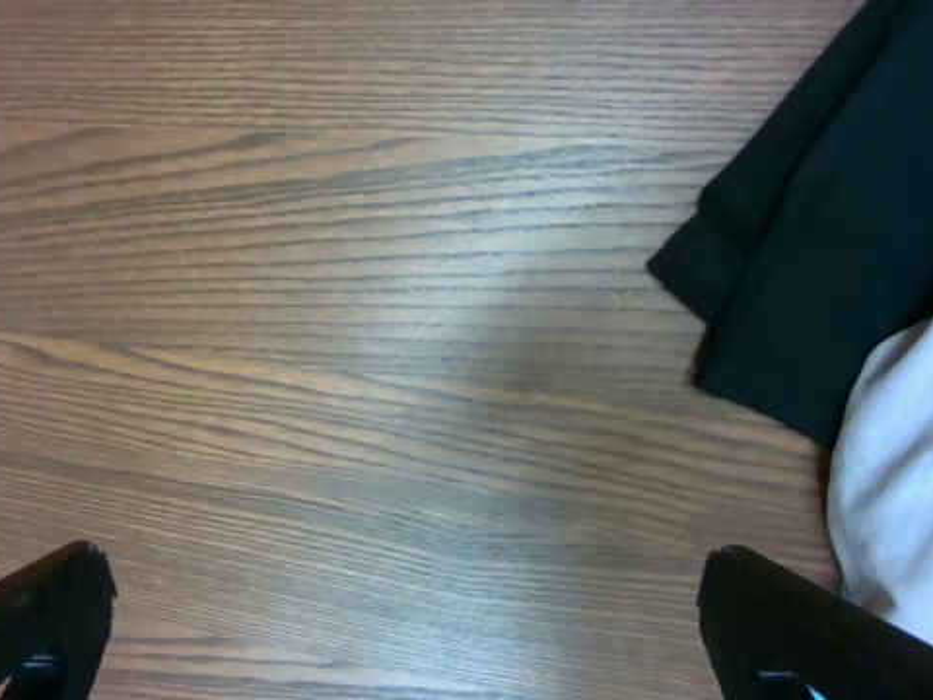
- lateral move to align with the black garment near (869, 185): right 18.8 cm
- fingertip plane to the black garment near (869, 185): 18.8 cm
